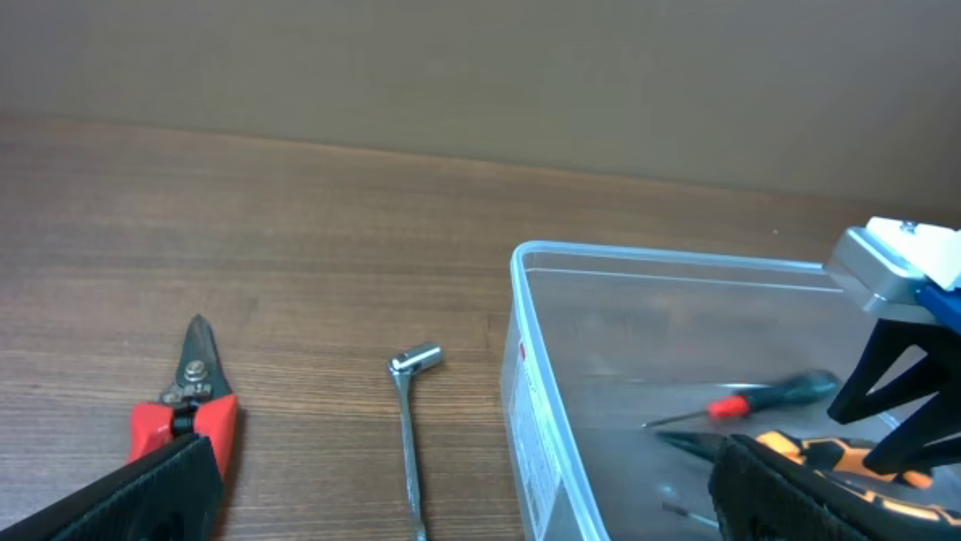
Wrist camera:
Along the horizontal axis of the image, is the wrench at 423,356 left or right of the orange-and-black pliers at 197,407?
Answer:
right
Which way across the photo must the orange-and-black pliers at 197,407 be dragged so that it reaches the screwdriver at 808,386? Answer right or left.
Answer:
right
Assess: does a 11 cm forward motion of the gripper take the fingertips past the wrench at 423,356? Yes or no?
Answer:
no
